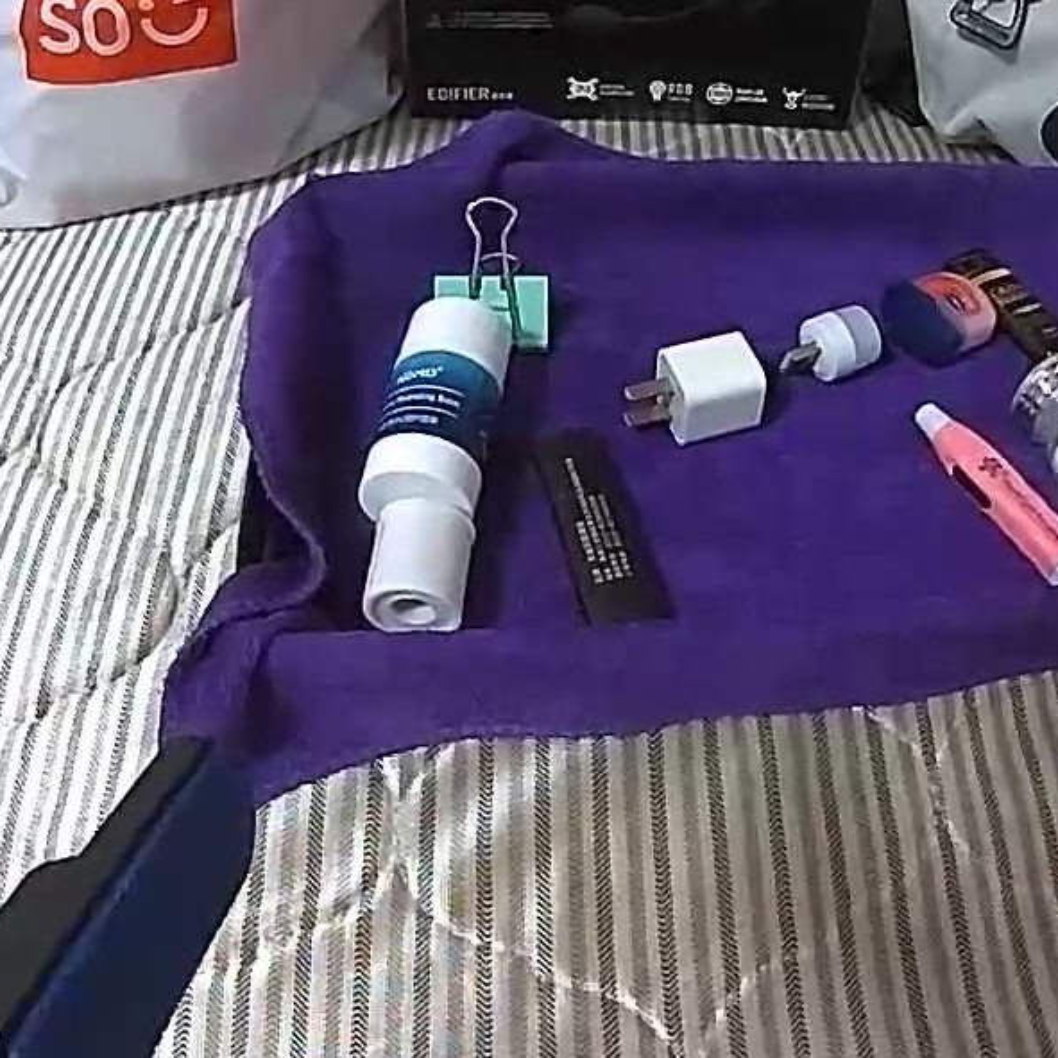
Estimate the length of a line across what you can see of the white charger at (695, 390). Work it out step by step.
Physical span ≈ 4.7 cm
Edges: (627, 407), (765, 374)
Span in the image = √((765 - 627)² + (407 - 374)²) = 142 px
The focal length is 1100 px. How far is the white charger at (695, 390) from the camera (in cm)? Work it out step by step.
Distance from the camera = focal length × physical span / span in the image = 1100 × 4.7 / 142 = 36.4 cm
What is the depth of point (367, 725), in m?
0.29
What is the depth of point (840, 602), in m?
0.33
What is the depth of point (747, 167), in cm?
42.3
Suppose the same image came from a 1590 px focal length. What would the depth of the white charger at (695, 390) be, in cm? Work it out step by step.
Distance from the camera = focal length × physical span / span in the image = 1590 × 4.7 / 142 = 52.6 cm
